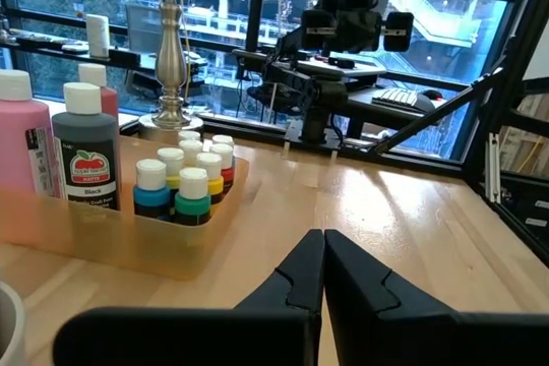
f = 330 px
**Estimate the real-world distance between the black bottle near [83, 147] and the pink bottle near [8, 132]. No need to be exact.**
66 millimeters.

**What's the end-to-end length of the black bottle near [83, 147]? No need to be exact.**
108 millimeters.

**What's the camera's distance to the pink bottle near [8, 132]? No need to be exact.**
282 millimeters.

**Give me the depth of the black bottle near [83, 147]. No need to be exact.**
283 millimeters.

